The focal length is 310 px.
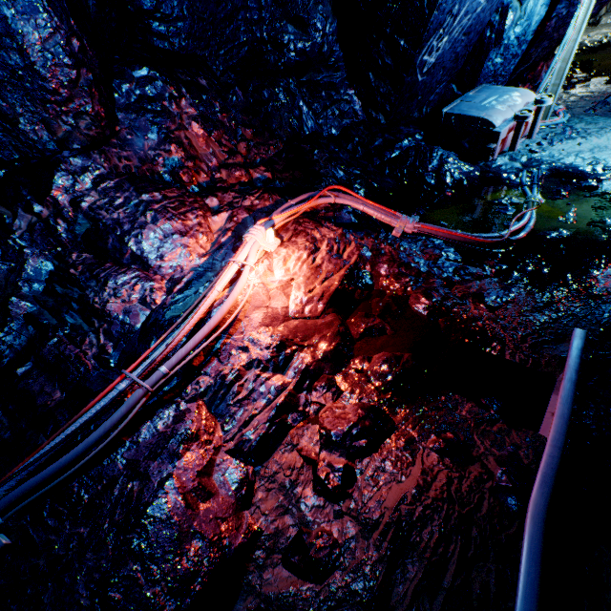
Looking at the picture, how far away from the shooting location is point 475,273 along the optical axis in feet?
10.6

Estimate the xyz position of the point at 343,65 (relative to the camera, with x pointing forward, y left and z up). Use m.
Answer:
(4.95, -0.61, 3.89)

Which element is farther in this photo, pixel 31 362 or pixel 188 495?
pixel 31 362

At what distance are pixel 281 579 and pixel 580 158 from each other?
6.65m

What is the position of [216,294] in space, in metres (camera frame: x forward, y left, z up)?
(2.84, 0.83, 0.10)

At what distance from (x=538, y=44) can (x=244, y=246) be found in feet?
25.4

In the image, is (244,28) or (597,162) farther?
(597,162)

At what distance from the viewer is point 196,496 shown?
186cm

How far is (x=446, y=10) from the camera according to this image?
441 cm

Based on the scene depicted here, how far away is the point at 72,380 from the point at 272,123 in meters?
3.93

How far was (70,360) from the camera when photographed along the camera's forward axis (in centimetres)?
263

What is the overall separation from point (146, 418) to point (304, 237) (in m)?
2.32

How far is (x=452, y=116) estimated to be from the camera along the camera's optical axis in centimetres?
546

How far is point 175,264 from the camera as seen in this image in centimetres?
319

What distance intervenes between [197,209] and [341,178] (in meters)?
2.30

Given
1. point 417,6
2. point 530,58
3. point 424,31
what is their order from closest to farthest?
point 417,6, point 424,31, point 530,58

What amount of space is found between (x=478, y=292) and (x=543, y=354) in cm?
82

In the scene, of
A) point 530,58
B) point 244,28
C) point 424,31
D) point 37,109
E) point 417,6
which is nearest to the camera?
point 37,109

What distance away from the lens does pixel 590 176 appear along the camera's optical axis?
4.44 m

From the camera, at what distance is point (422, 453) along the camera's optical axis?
1970 mm

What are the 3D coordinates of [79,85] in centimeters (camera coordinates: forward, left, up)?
(289, 214, 208)

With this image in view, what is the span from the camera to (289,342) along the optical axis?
9.11ft

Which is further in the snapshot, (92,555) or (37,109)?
(37,109)
